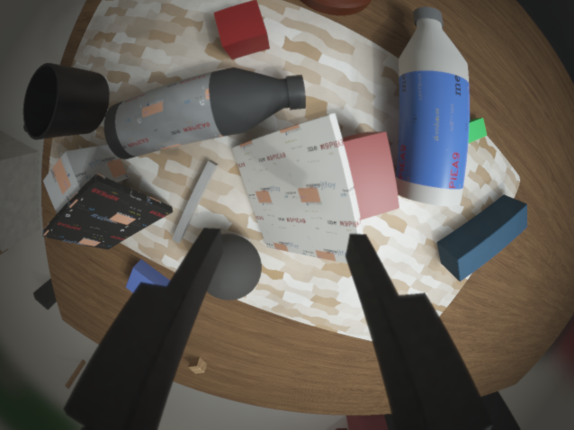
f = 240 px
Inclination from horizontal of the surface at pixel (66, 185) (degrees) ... 0 deg
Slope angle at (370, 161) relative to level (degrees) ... 0 deg
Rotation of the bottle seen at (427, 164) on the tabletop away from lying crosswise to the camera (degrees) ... 90 deg
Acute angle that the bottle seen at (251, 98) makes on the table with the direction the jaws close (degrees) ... 9 deg
